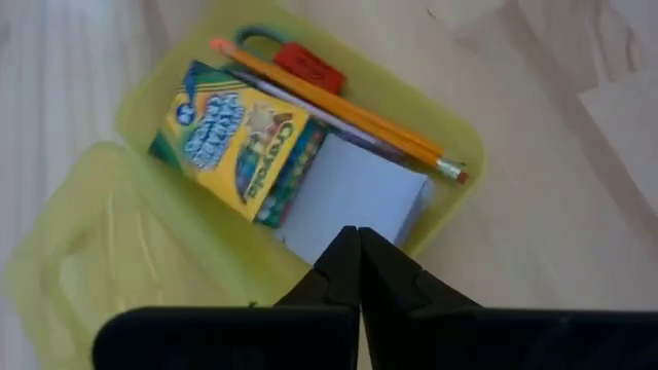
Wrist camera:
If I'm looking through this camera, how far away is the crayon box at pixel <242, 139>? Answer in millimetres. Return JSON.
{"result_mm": 197}
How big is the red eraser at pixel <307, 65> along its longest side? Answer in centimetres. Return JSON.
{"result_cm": 5.1}
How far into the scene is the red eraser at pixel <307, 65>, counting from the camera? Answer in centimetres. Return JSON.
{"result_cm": 22.6}
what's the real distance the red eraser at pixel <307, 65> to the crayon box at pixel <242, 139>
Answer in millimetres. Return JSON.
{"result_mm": 72}
